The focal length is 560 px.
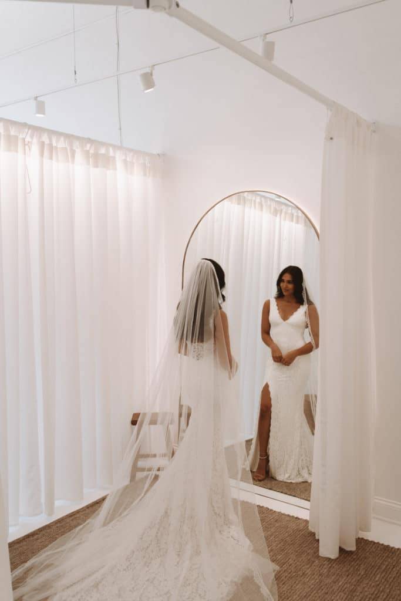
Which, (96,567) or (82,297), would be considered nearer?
(96,567)

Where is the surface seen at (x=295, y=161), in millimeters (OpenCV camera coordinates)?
(619, -909, 3682)

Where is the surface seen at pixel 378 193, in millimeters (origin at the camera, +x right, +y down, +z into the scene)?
(1062, -634, 3346)

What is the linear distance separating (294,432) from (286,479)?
1.10ft

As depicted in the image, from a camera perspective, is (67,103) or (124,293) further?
(67,103)

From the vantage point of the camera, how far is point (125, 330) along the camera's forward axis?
13.2 feet

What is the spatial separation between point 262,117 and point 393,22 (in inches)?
38.4

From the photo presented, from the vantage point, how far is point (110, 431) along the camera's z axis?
390 cm

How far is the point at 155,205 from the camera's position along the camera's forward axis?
435 cm

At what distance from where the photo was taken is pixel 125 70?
457cm

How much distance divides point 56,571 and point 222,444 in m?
1.00

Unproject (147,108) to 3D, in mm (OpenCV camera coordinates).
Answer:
(-424, -1527, 4465)

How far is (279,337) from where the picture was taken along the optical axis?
3711mm

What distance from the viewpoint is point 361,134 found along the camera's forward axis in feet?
10.2

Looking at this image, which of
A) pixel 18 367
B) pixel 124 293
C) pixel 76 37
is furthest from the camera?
pixel 76 37

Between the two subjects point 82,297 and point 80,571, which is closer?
point 80,571

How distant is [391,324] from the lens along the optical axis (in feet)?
11.0

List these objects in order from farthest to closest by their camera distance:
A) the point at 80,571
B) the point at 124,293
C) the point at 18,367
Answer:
the point at 124,293, the point at 18,367, the point at 80,571

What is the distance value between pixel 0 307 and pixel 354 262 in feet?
6.42

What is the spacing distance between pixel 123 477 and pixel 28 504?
0.87 m

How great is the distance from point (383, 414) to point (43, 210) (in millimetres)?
2378

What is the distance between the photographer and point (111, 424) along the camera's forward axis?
12.9 ft

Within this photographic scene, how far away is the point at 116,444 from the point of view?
395 cm
